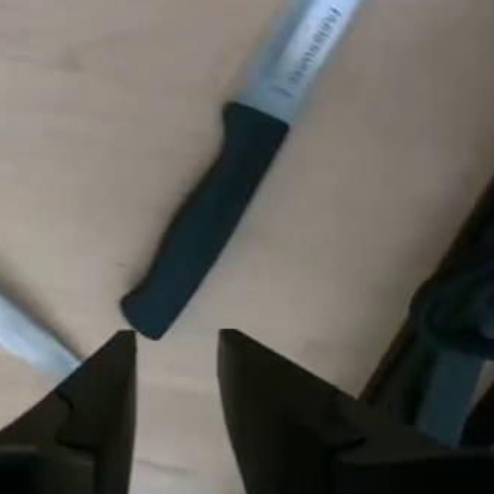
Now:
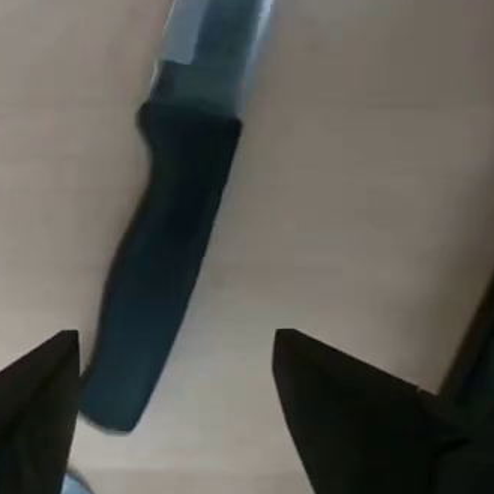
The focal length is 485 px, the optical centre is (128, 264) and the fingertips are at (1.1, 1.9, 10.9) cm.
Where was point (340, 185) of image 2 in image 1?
[345, 184]
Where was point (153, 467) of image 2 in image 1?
[164, 378]
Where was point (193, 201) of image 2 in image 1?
[245, 176]
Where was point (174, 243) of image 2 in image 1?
[222, 207]
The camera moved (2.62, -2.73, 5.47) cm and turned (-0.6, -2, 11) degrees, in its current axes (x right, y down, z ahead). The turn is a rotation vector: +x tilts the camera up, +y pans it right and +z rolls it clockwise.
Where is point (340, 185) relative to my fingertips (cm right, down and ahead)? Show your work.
Match in image 1: (345, 184)
Lens distortion: small
Without the rotation = (345, 184) rotated by (0.6, 2, -11) degrees = (346, 135)
Disparity in y = 135 − 185 = -50 px
Pixels from centre = 135 − 264 = -129 px
Depth = (focal length × move down − pixels from centre × move ahead) ÷ disparity = (485 × (-2.73) − (-129) × 5.47) ÷ (-50) = (-1324.05 − (-705.63)) ÷ (-50) = -618.42 ÷ (-50) = 12.4 cm
Right of the camera = (x − centre x) × depth ÷ focal length = (340 − 128) × 12.4 ÷ 485 = 5.4 cm
Down from the camera = (y − centre y) × depth ÷ focal length = (185 − 264) × 12.4 ÷ 485 = -2.0 cm
From the fingertips = (right, down, depth) − fingertips = (5.4, -2.0, 12.4) − (1.1, 1.9, 10.9) = (4.3, -3.9, 1.5) cm
Between the fingers? no
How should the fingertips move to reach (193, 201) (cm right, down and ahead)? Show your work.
Match in image 1: (245, 176)
Lens distortion: small
Without the rotation = (245, 176) rotated by (0.6, 2, -11) degrees = (244, 147)
Disparity in y = 147 − 201 = -54 px
Pixels from centre = 147 − 264 = -117 px
Depth = (focal length × move down − pixels from centre × move ahead) ÷ disparity = (485 × (-2.73) − (-117) × 5.47) ÷ (-54) = (-1324.05 − (-639.99)) ÷ (-54) = -684.06 ÷ (-54) = 12.7 cm
Right of the camera = (x − centre x) × depth ÷ focal length = (193 − 128) × 12.7 ÷ 485 = 1.7 cm
Down from the camera = (y − centre y) × depth ÷ focal length = (201 − 264) × 12.7 ÷ 485 = -1.6 cm
From the fingertips = (right, down, depth) − fingertips = (1.7, -1.6, 12.7) − (1.1, 1.9, 10.9) = (0.6, -3.5, 1.8) cm
Between the fingers? no
